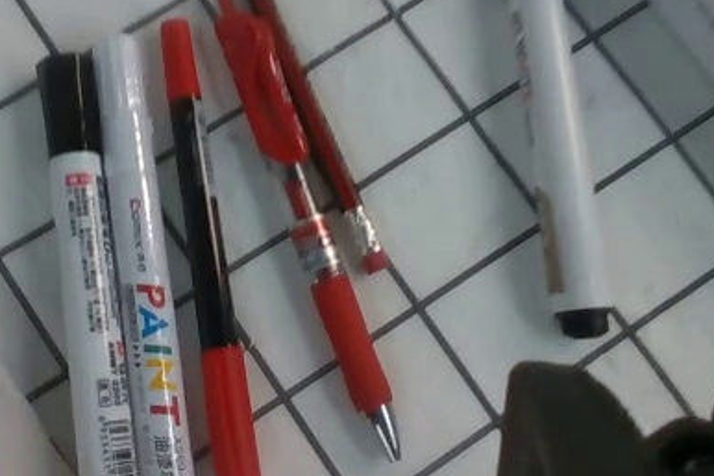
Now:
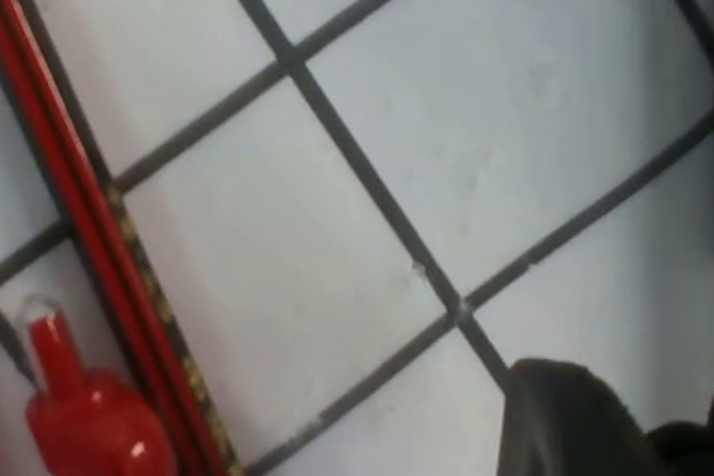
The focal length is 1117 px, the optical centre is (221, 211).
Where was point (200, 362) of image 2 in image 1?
[286, 25]
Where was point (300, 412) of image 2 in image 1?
[327, 50]
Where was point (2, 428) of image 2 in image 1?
[205, 44]
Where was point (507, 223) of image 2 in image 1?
out of view
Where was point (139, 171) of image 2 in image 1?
out of view
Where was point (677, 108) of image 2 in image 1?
out of view
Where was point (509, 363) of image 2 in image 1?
[420, 38]
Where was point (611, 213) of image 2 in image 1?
out of view
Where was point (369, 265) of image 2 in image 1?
out of view
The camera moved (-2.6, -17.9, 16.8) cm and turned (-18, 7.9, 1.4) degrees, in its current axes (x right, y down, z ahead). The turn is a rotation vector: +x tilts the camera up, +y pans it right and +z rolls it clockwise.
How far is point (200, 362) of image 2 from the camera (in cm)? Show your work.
In image 1: (286, 25)
Lens distortion: small
Without the rotation = (286, 25) rotated by (18, -7.9, -1.4) degrees = (119, -370)
Parallax in y = -370 - 362 = -732 px
Pixels from centre = -370 - 211 = -581 px
Depth = (focal length * move down - pixels from centre * move ahead) / parallax = (1117 * (-17.9) - (-581) * 16.8) / (-732) = (-19994.3 - (-9760.8)) / (-732) = -10233.5 / (-732) = 14.0 cm
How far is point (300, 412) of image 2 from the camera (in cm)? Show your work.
In image 1: (327, 50)
Lens distortion: small
Without the rotation = (327, 50) rotated by (18, -7.9, -1.4) degrees = (165, -339)
Parallax in y = -339 - 412 = -751 px
Pixels from centre = -339 - 211 = -550 px
Depth = (focal length * move down - pixels from centre * move ahead) / parallax = (1117 * (-17.9) - (-550) * 16.8) / (-751) = (-19994.3 - (-9240)) / (-751) = -10754.3 / (-751) = 14.3 cm
